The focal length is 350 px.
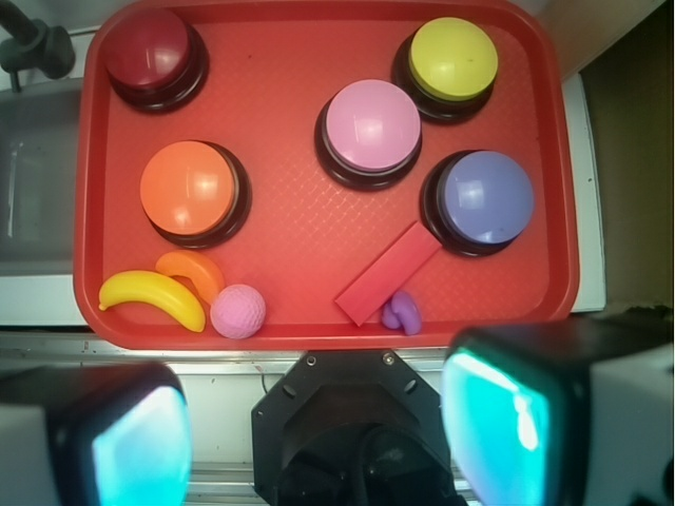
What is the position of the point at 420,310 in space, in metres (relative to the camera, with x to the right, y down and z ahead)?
(0.082, 0.043, 0.285)

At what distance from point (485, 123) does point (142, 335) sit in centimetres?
33.7

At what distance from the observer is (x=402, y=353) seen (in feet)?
0.941

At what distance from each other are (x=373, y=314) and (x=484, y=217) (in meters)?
0.114

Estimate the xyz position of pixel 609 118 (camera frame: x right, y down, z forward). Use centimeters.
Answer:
(25.6, -12.4, 28.4)

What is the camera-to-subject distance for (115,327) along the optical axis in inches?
10.58

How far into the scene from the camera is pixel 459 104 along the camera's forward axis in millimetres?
271

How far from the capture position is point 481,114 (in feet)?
0.973

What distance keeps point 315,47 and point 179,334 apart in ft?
0.877

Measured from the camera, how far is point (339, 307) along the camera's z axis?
284mm

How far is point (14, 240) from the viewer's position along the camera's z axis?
0.943ft

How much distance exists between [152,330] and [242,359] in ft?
0.248

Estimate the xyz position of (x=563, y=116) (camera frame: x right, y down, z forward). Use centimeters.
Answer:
(20.7, -12.1, 28.0)

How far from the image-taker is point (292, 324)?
0.283 metres

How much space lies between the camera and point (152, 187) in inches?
9.92

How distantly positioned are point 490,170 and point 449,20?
0.128m

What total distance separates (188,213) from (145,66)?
12.5 cm

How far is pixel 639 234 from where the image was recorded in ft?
0.868
